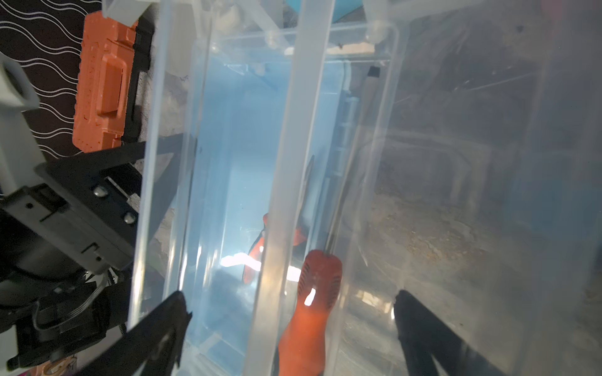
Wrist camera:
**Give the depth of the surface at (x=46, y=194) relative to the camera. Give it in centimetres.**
Around 12.6 centimeters

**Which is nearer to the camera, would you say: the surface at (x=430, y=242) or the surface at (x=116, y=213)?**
The surface at (x=116, y=213)

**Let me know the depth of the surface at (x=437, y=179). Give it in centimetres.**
Around 17.3 centimeters

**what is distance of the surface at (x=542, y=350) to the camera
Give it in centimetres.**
Around 14.2 centimeters

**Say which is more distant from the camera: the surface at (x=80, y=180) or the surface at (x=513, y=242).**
The surface at (x=513, y=242)

